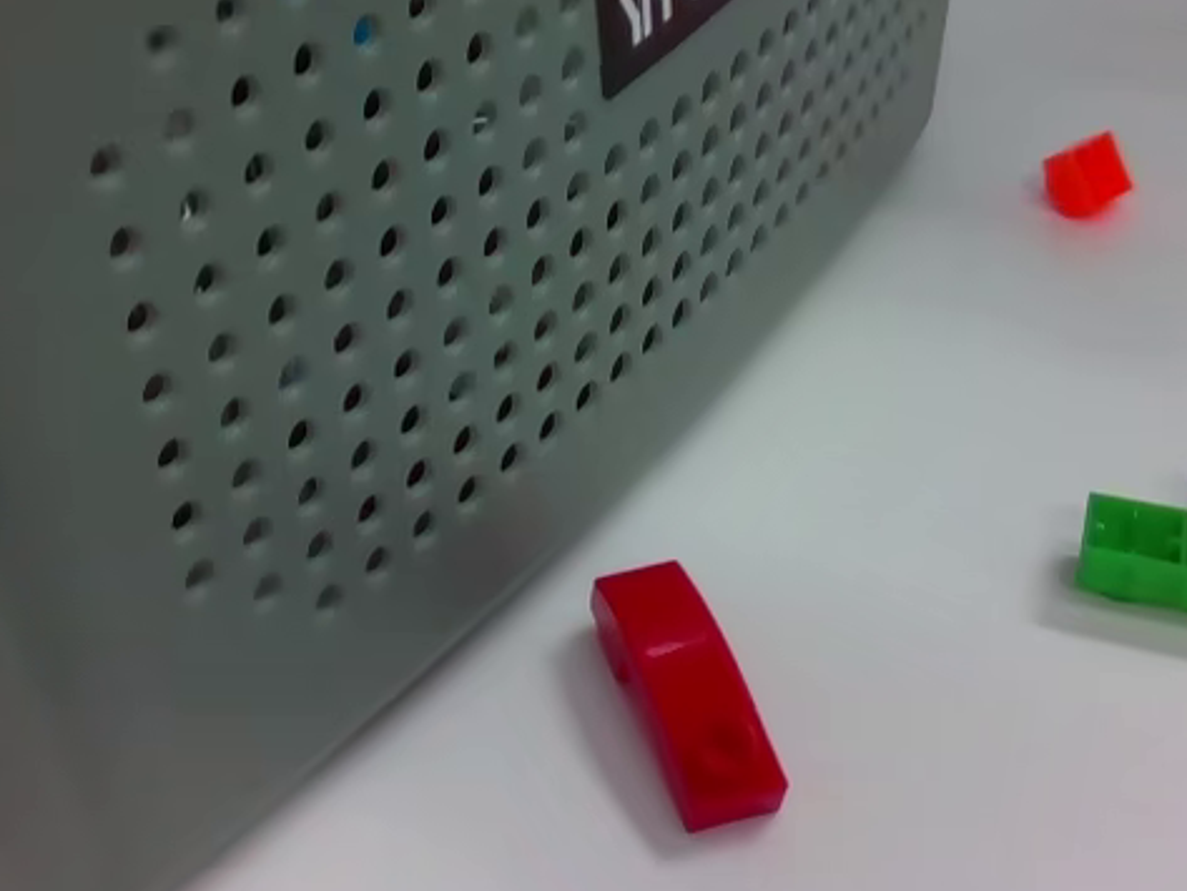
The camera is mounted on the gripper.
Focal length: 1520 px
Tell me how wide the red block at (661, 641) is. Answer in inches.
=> 0.7 inches
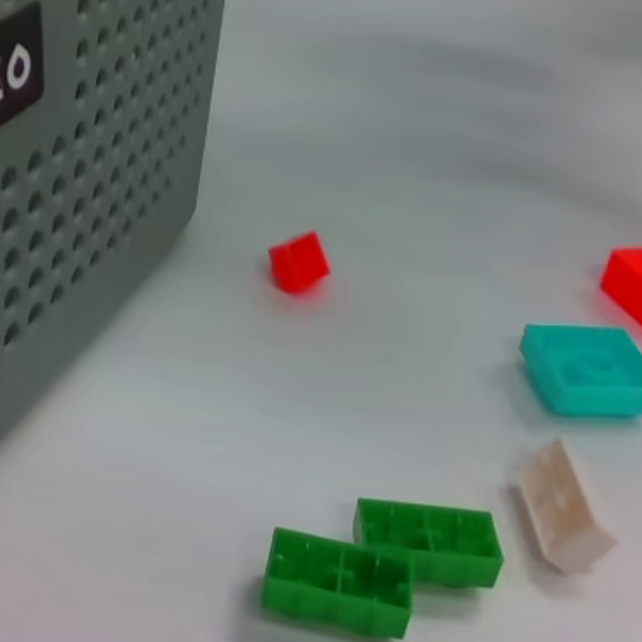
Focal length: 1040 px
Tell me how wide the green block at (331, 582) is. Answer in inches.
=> 0.7 inches
